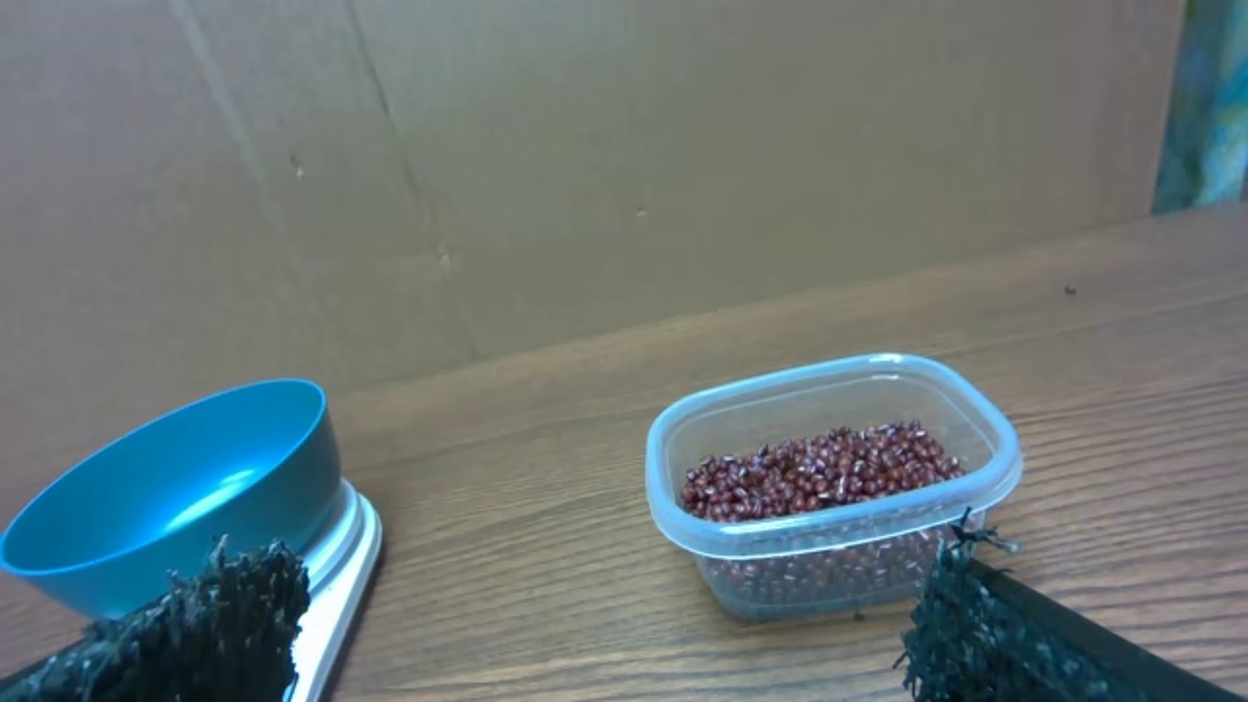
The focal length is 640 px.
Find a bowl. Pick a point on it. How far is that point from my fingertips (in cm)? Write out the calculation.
Where the fingertips would meet: pixel (617, 580), depth ≈ 9.5 cm
Bowl: pixel (833, 558), depth ≈ 26.1 cm
Forward = object depth - fingertip depth = 26.1 - 9.5 = 16.6 cm
Right of the fingertips ≈ 8.9 cm
Down from the fingertips ≈ 5.2 cm
Straight-line distance = √(forward² + right² + down²) = √(16.6² + 8.9² + 5.2²) = 19.5 cm
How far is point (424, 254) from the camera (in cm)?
60.2
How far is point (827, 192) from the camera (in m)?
0.578
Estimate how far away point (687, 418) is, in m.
0.339
